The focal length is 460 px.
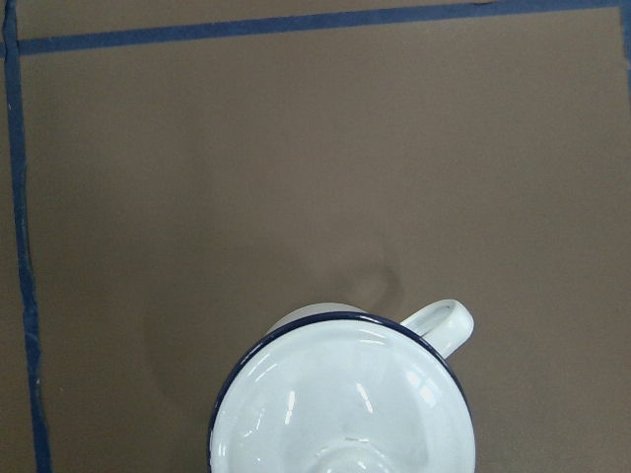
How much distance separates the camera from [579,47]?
300 millimetres

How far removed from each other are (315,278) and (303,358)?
0.113 meters

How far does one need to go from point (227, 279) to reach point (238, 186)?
0.059m

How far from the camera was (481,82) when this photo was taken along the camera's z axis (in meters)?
0.298

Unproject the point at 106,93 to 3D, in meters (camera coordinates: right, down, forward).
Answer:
(-0.133, -0.093, 0.291)

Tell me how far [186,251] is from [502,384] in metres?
0.218

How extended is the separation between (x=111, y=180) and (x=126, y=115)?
0.139ft

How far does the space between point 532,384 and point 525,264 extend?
7.7cm

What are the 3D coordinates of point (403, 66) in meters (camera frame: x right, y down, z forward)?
(0.057, -0.112, 0.297)

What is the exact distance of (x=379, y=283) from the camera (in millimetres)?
293

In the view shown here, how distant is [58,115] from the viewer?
0.950 ft

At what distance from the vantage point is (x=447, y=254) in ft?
0.966

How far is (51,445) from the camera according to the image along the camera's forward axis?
28.4cm

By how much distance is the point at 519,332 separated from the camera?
294 millimetres

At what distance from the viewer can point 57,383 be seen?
0.935 ft

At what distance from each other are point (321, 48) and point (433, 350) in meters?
0.204

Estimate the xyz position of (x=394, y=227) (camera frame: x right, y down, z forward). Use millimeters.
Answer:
(51, -8, 294)

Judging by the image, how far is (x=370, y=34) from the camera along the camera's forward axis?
296 mm
